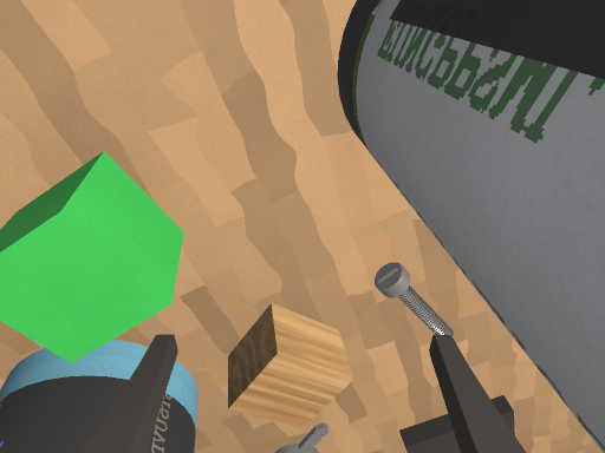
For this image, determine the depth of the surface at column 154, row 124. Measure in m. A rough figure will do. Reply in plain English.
Estimated at 0.10m.

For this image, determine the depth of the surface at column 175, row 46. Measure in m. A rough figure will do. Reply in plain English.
Estimated at 0.09m.

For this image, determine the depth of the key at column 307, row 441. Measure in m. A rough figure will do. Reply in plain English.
Estimated at 0.18m.

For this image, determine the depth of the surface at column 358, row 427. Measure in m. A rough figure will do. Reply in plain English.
Estimated at 0.19m.

